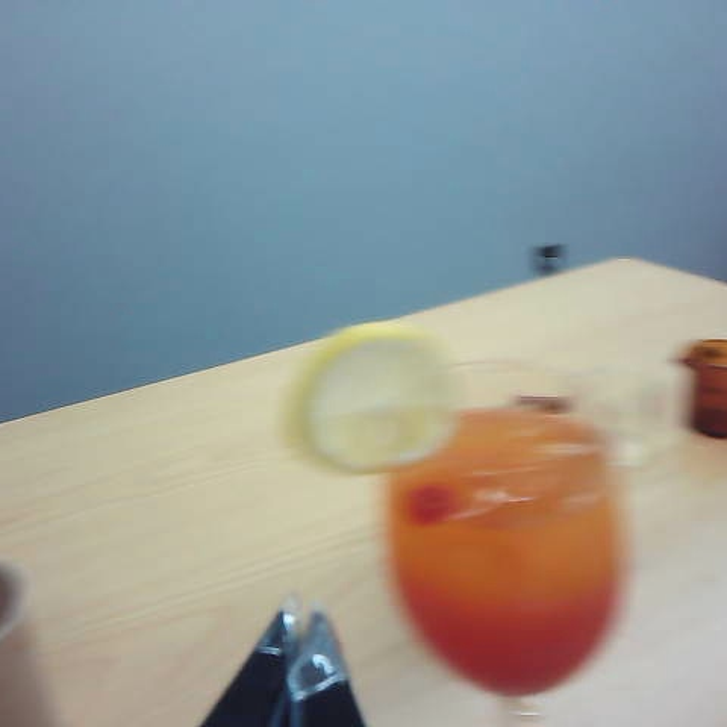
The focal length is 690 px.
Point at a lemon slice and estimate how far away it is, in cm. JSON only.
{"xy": [373, 402], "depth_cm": 20.0}
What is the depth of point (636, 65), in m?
2.125
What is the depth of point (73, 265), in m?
1.540
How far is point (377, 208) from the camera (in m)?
1.891
